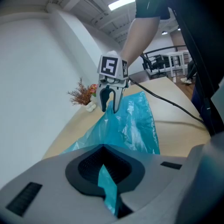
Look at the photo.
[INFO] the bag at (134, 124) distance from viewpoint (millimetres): 276
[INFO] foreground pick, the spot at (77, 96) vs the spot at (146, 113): spot at (146, 113)
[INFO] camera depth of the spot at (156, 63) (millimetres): 1846
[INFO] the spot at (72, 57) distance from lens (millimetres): 760
